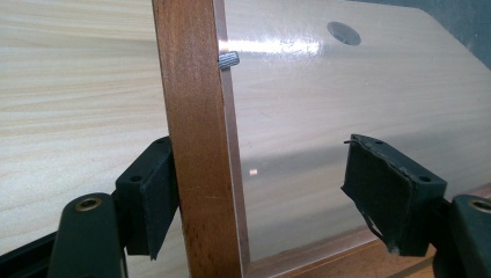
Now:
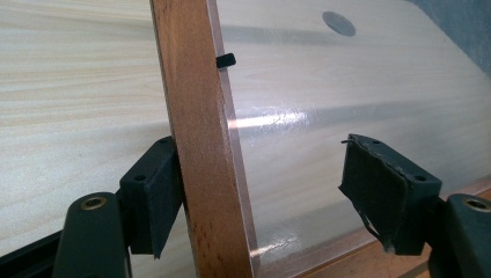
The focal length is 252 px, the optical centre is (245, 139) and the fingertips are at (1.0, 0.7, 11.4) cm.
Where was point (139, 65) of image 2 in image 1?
[149, 77]
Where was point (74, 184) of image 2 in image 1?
[87, 186]
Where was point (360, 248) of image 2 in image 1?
[352, 250]
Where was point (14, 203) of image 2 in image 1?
[35, 202]
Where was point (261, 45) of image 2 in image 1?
[264, 57]
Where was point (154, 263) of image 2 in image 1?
[151, 262]
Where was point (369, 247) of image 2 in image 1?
[362, 249]
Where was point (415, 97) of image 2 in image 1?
[422, 104]
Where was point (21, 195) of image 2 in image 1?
[41, 194]
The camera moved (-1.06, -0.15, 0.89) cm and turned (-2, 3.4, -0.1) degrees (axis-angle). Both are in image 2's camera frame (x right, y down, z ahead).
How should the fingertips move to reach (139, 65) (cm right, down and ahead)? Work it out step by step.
Same point in image 1: (149, 77)
Lens distortion: small
With the camera's turn undone = (149, 77) rotated by (2, -3.4, 0.1) degrees = (131, 66)
Parallax in x = 131 - 139 = -8 px, too small to triangulate
Depth ≈ 18.9 cm
Right of the camera = (x - centre x) * depth / focal length = (139 - 245) * 18.9 / 252 = -7.9 cm
Down from the camera = (y - centre y) * depth / focal length = (65 - 139) * 18.9 / 252 = -5.5 cm
From the fingertips = (right, down, depth) - fingertips = (-7.9, -5.5, 18.9) - (1.0, 0.7, 11.4) = (-8.9, -6.2, 7.5) cm
Between the fingers? no
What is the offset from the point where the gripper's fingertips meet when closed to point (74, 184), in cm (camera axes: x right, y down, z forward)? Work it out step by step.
Same point in image 1: (87, 186)
Lens distortion: small
With the camera's turn undone = (87, 186) rotated by (2, -3.4, 0.1) degrees = (66, 178)
Parallax in x = 66 - 74 = -8 px, too small to triangulate
Depth ≈ 13.4 cm
Right of the camera = (x - centre x) * depth / focal length = (74 - 245) * 13.4 / 252 = -9.1 cm
Down from the camera = (y - centre y) * depth / focal length = (184 - 139) * 13.4 / 252 = 2.4 cm
From the fingertips = (right, down, depth) - fingertips = (-9.1, 2.4, 13.4) - (1.0, 0.7, 11.4) = (-10.1, 1.7, 2.0) cm
Between the fingers? no
